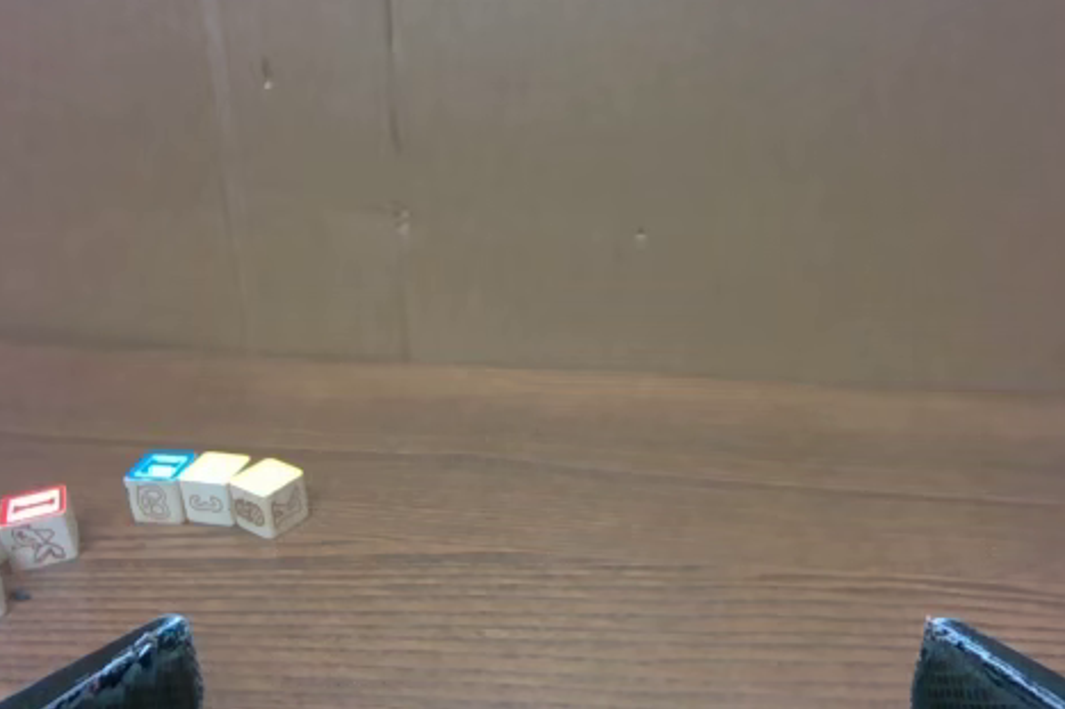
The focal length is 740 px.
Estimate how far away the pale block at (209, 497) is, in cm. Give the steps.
Actual size ≈ 4.2 cm
Edges: (206, 524), (215, 451)
Size in the image = √((215 − 206)² + (524 − 451)²) = 74 px
Distance from the camera = focal length × actual size ÷ size in the image = 740 × 4.2 ÷ 74 = 42.0 cm
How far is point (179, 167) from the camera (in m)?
0.60
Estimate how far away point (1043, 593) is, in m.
0.38
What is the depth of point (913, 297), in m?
0.59
